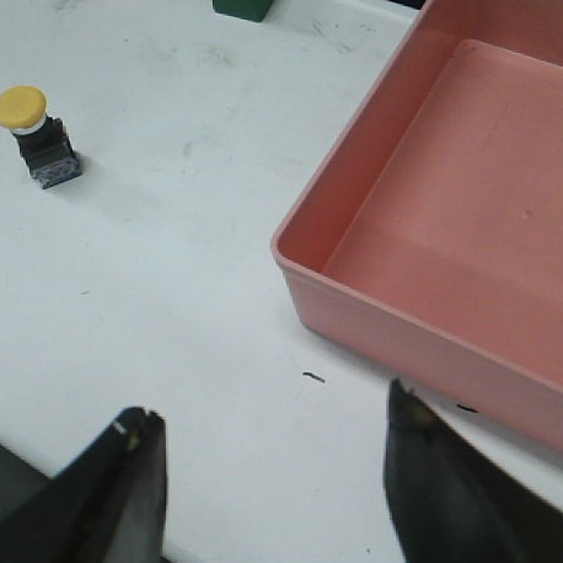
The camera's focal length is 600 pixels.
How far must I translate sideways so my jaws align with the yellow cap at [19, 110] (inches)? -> 6.8 in to the left
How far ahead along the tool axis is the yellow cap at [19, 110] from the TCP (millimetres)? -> Approx. 343 mm
